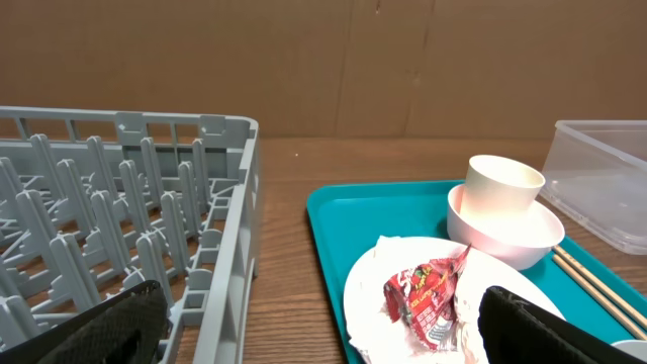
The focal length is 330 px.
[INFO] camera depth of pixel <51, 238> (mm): 272
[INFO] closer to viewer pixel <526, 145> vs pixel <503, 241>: pixel <503, 241>
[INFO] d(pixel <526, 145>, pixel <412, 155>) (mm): 283
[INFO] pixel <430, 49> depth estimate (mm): 585
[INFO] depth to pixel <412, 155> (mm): 598
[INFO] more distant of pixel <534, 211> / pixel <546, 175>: pixel <546, 175>
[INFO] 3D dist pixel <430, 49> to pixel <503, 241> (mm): 400
